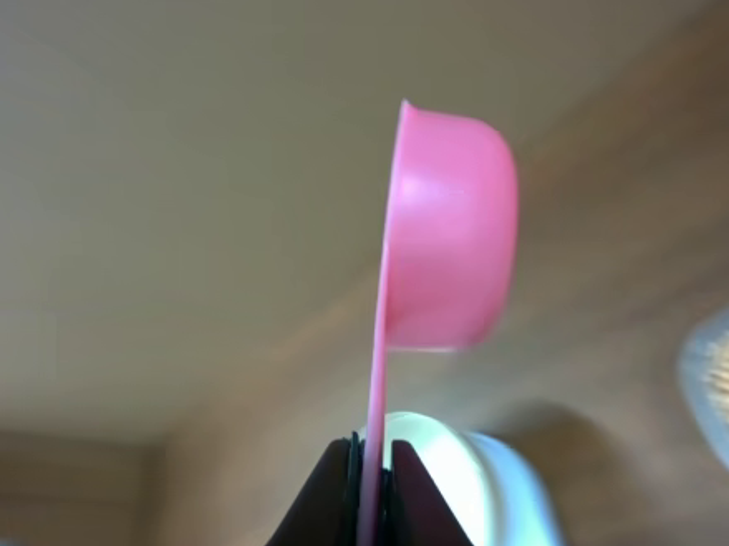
How far does the spot at pixel (444, 459) lie from the point of view of this shot?
=> about 50.0 centimeters
I want to know how far the pink plastic scoop located at (448, 235) is from the camera.
=> about 10.1 centimeters
whats closer to the camera the spot at pixel (224, 186) or the spot at pixel (270, 406)
=> the spot at pixel (224, 186)
What's the distance to the spot at pixel (113, 272) from the camera position?
=> about 65.2 centimeters
I need the actual distance from the spot at pixel (211, 244) to the pink plastic scoop located at (448, 235), not the on-screen one.
=> about 57.7 centimeters
Need depth of the spot at pixel (4, 116) from the camera.
=> about 46.3 centimeters
distance the spot at pixel (113, 272) and the spot at pixel (15, 389)
=> about 35.4 centimeters
